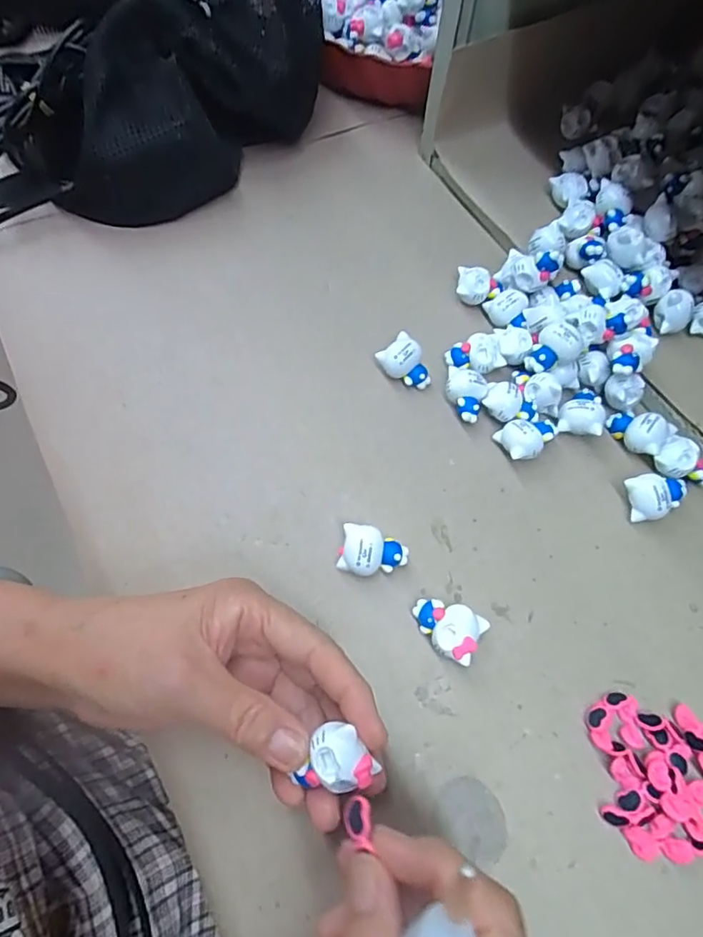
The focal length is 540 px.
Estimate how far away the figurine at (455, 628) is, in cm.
26.8
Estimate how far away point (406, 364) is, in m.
0.324
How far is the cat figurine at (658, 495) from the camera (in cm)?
30.4
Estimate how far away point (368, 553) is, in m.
0.271
